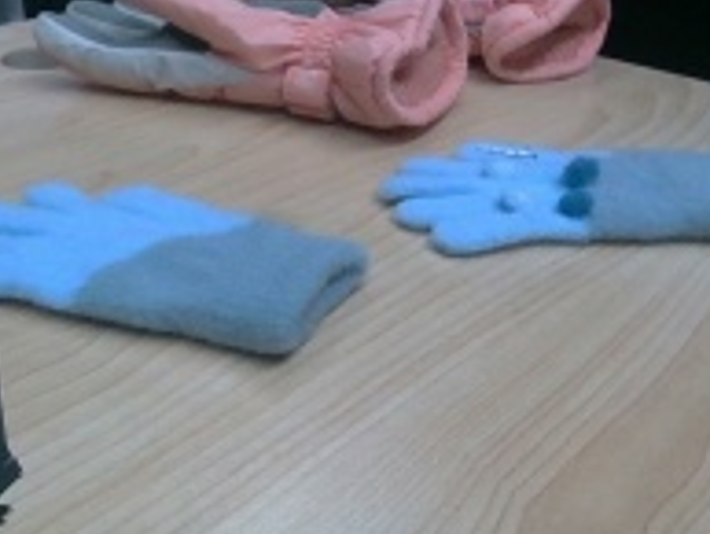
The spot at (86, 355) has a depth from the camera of 21 centimeters.
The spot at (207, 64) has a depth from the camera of 38 centimeters.
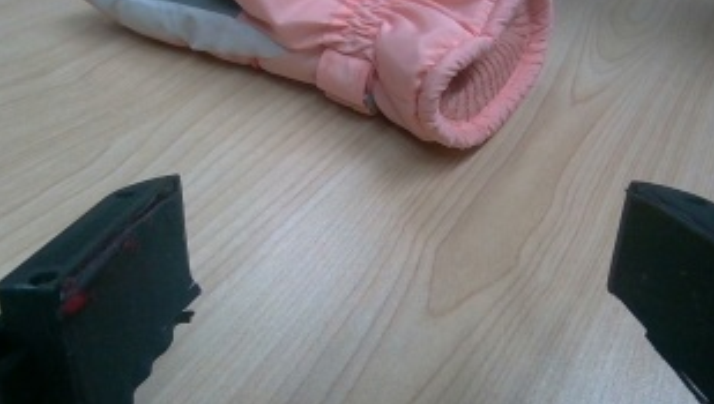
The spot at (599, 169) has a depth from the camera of 19 centimeters.
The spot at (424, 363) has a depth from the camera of 13 centimeters.
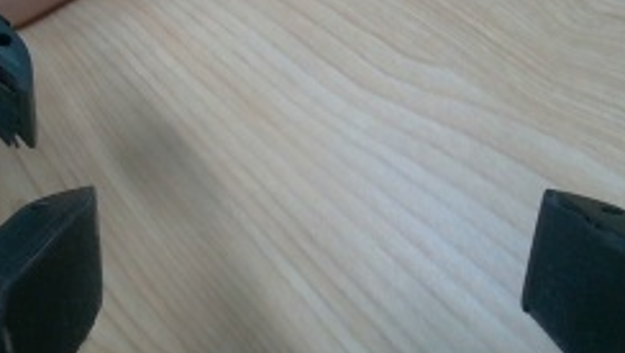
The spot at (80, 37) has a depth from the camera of 23 centimeters.
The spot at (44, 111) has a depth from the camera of 20 centimeters.
